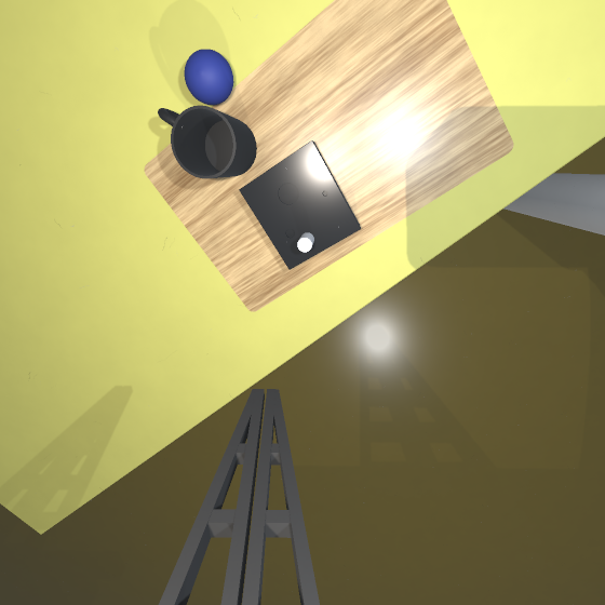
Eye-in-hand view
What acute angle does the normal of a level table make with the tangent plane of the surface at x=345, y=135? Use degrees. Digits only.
90
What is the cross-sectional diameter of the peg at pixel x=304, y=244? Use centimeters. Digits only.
1.8
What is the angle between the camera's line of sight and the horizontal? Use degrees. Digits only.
68
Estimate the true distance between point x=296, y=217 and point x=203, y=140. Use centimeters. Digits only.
15.9
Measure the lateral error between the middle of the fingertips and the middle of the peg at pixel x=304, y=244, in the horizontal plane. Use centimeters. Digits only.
2.3
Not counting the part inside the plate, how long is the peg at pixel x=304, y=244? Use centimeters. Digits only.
3.6
